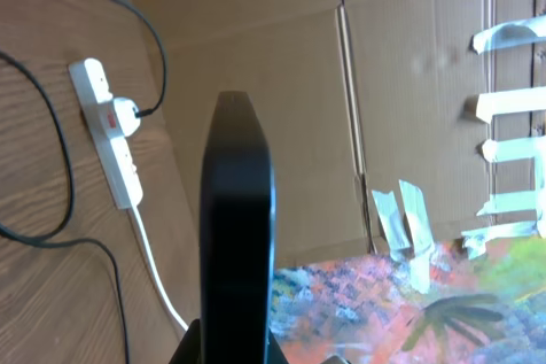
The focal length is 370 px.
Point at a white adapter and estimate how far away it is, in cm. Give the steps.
Location: (109, 110)
Opposite edges: (92, 59), (141, 198)
Span in the image = √((141 − 92)² + (198 − 59)²) = 147 px
Actual span ≈ 20.4 cm
Distance from the camera = focal length × actual span ÷ span in the image = 370 × 20.4 ÷ 147 = 51.3 cm
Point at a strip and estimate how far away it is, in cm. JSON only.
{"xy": [545, 28], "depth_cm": 78.4}
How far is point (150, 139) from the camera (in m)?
0.756
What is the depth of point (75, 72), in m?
0.480
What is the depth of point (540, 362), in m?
1.063
